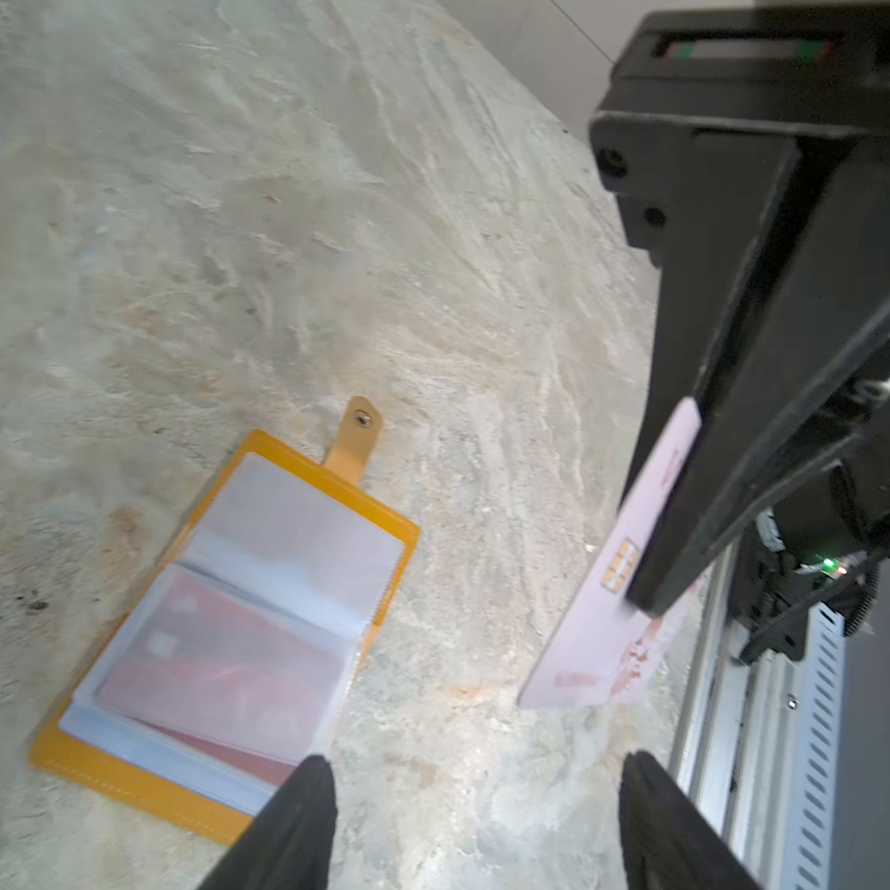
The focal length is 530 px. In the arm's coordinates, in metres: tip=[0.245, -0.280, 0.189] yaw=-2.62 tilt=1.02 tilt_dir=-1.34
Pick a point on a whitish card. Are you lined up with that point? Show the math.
Whitish card: at (598, 637)
Going straight down, the gripper lands at: (300, 784)
Error right in the picture ≈ 0.018 m
Error up in the picture ≈ 0.022 m
Picture right, in the arm's axes = (cos(yaw), sin(yaw)) = (cos(-2.62), sin(-2.62)) = (-0.867, -0.498)
Picture up, in the arm's axes = (-sin(yaw), cos(yaw)) = (0.498, -0.867)
Move = error right × picture right + error up × picture up = 0.018 × (-0.867, -0.498) + 0.022 × (0.498, -0.867) = (-0.005, -0.028) m
Goal = tip + move = (0.245, -0.280) + (-0.005, -0.028) = (0.240, -0.308) m
Length of the move = √((-0.005)² + (-0.028)²) = 0.028 m
Lined up (within 0.02 m)? 0.028 ≥ 0.02, so no
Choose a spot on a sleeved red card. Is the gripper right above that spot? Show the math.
Sleeved red card: at (227, 670)
Going straight down, the gripper lands at: (300, 784)
Error right in the picture ≈ -0.039 m
Error up in the picture ≈ 0.042 m
Picture right, in the arm's axes = (cos(yaw), sin(yaw)) = (cos(-2.62), sin(-2.62)) = (-0.867, -0.498)
Picture up, in the arm's axes = (-sin(yaw), cos(yaw)) = (0.498, -0.867)
Move = error right × picture right + error up × picture up = -0.039 × (-0.867, -0.498) + 0.042 × (0.498, -0.867) = (0.055, -0.017) m
Goal = tip + move = (0.245, -0.280) + (0.055, -0.017) = (0.300, -0.297) m
Length of the move = √(0.055² + (-0.017)²) = 0.058 m
Lined up (within 0.02 m)? 0.058 ≥ 0.02, so no
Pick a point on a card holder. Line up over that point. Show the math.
Card holder: at (116, 774)
Going straight down, the gripper lands at: (300, 784)
Error right in the picture ≈ -0.073 m
Error up in the picture ≈ 0.004 m
Picture right, in the arm's axes = (cos(yaw), sin(yaw)) = (cos(-2.62), sin(-2.62)) = (-0.867, -0.498)
Picture up, in the arm's axes = (-sin(yaw), cos(yaw)) = (0.498, -0.867)
Move = error right × picture right + error up × picture up = -0.073 × (-0.867, -0.498) + 0.004 × (0.498, -0.867) = (0.065, 0.033) m
Goal = tip + move = (0.245, -0.280) + (0.065, 0.033) = (0.310, -0.247) m
Length of the move = √(0.065² + 0.033²) = 0.073 m
Lined up before the move (within 0.02 m)? 0.073 ≥ 0.02, so no
